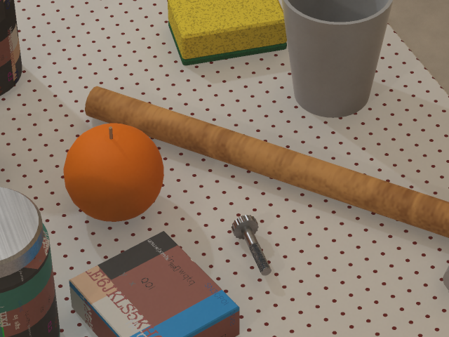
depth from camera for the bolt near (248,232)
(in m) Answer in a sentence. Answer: Its depth is about 1.123 meters.
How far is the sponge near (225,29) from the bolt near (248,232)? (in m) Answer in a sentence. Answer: The distance is about 0.215 meters.
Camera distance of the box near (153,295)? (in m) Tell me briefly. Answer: Maybe 1.058 meters.
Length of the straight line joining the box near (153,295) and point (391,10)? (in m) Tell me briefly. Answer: roughly 1.411 meters
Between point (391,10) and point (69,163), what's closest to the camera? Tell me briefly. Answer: Closer: point (69,163)
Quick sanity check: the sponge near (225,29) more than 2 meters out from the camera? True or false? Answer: false
